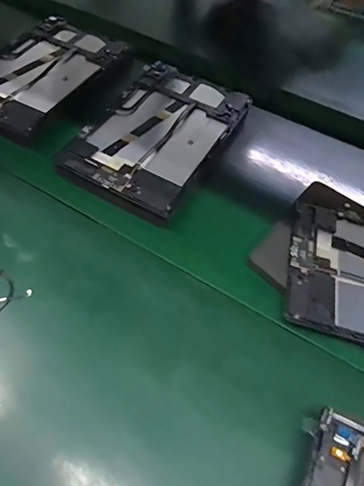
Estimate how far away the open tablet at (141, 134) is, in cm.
52.3
